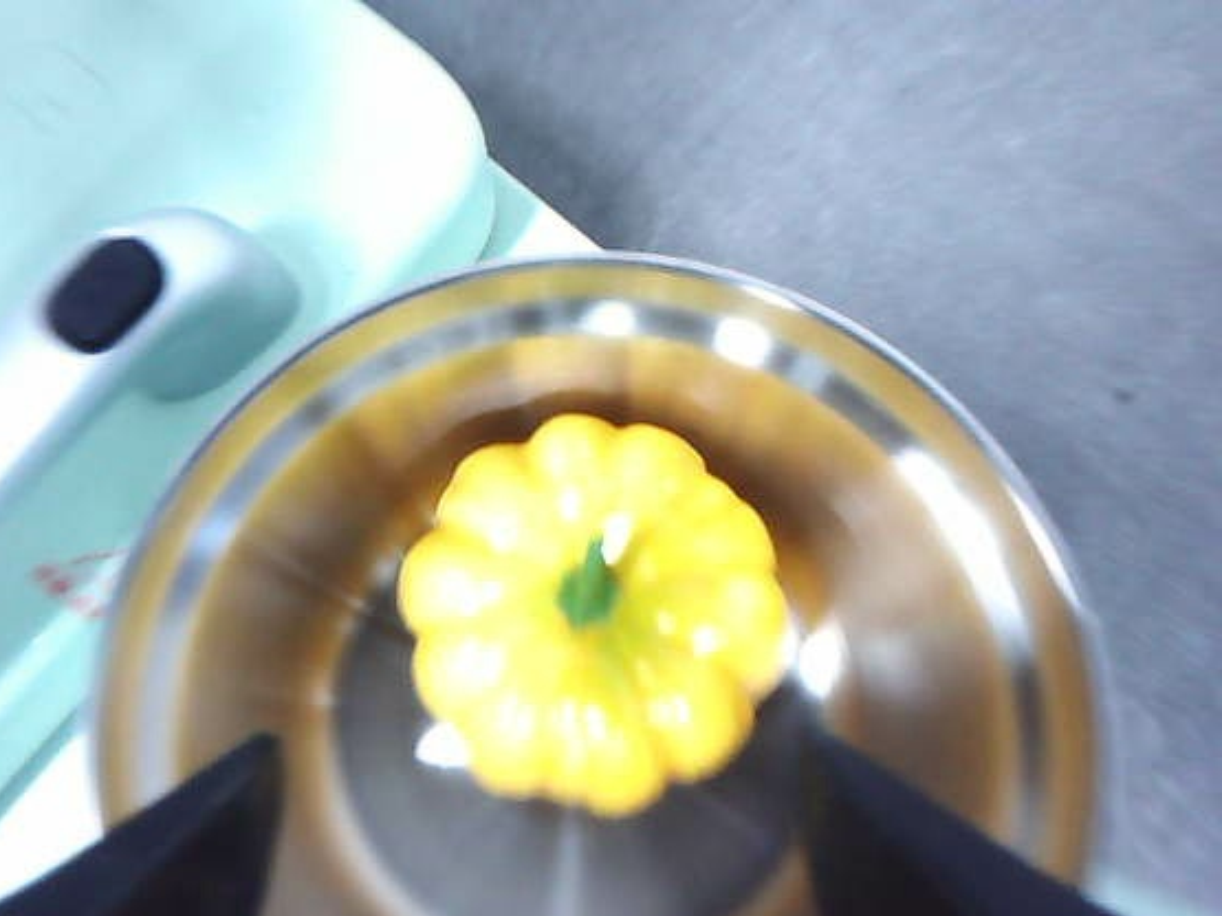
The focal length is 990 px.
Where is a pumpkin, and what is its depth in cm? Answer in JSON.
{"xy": [597, 608], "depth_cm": 18.3}
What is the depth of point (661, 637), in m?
0.184
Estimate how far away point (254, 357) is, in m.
0.213
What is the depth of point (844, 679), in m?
0.190
